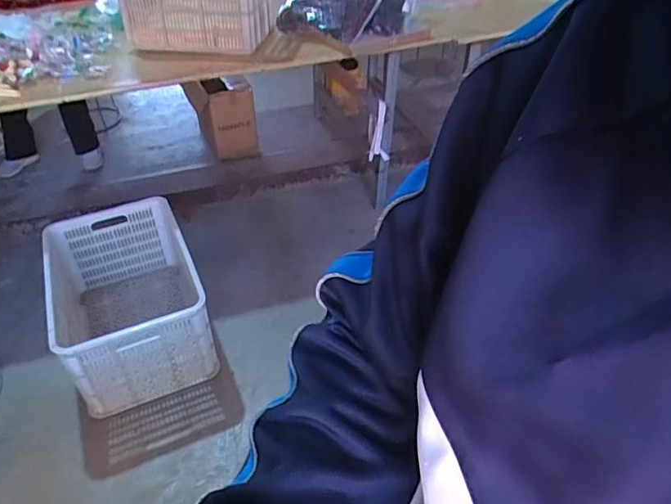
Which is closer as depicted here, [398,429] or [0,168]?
[398,429]

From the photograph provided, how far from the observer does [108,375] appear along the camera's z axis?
4.338ft

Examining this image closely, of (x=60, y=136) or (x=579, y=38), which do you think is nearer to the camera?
(x=579, y=38)

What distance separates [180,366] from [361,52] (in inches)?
43.24

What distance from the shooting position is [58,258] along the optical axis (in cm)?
156.6

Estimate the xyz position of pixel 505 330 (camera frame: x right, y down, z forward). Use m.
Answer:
(0.068, 0.032, 0.211)

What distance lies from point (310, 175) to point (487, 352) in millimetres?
2036

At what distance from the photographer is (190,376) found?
1.485 m

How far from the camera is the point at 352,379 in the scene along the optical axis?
32.8 cm

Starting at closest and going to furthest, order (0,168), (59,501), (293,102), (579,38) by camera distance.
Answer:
1. (579,38)
2. (59,501)
3. (0,168)
4. (293,102)

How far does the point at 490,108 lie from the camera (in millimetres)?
240

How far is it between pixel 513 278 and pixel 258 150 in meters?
2.397

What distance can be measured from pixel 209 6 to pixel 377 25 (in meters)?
0.538

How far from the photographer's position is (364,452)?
30.3 centimetres

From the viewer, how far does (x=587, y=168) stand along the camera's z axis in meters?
0.196

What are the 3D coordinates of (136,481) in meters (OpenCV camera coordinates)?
(-0.517, 0.594, 1.271)

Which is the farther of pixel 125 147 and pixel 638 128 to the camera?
pixel 125 147

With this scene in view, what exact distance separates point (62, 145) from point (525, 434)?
2613 millimetres

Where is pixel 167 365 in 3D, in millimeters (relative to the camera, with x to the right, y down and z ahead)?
(-484, 325, 1417)

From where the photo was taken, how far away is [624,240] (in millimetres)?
191

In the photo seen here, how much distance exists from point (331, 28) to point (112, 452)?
56.46 inches

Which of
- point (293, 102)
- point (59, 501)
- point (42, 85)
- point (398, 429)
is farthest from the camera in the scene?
point (293, 102)

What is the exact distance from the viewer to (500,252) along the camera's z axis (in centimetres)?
21.2
